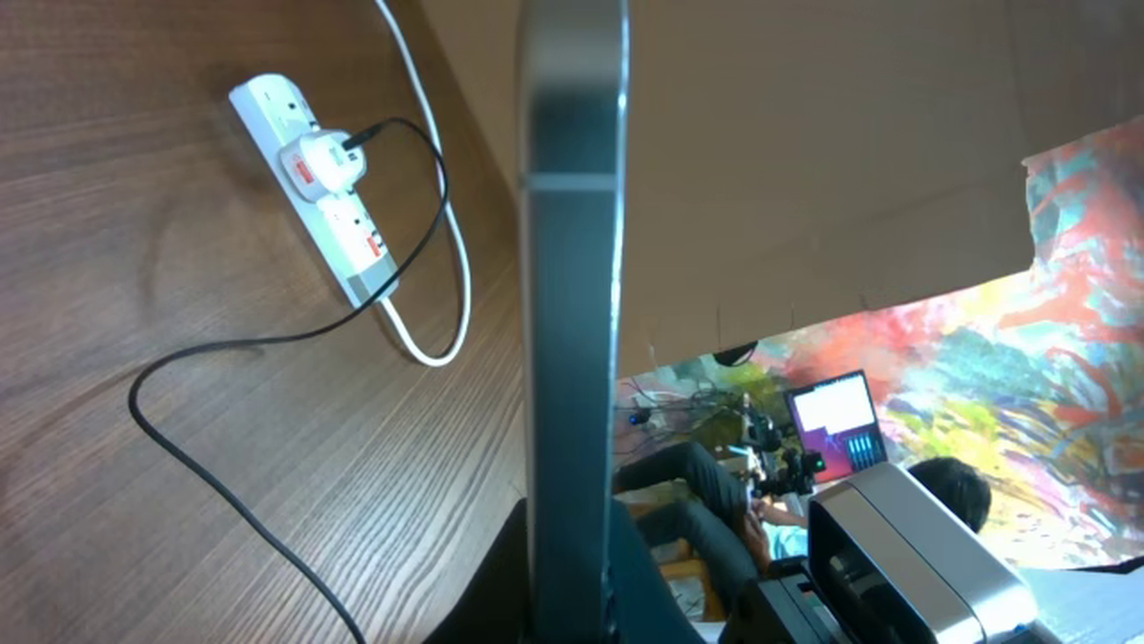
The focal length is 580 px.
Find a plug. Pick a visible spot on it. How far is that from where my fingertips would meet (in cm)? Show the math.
Where the fingertips would meet: pixel (567, 528), depth ~ 9.5 cm
Plug: pixel (324, 167), depth ~ 45.5 cm
Forward = object depth - fingertip depth = 45.5 - 9.5 = 36.0 cm
Right of the fingertips ~ -19.5 cm
Down from the fingertips ~ -15.7 cm
Distance = sqrt(forward**2 + right**2 + down**2) = sqrt(36.0**2 + (-19.5)**2 + (-15.7)**2) = 43.8 cm
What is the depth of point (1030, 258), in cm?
78.0
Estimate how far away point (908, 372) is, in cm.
239.0
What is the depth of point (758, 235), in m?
0.833
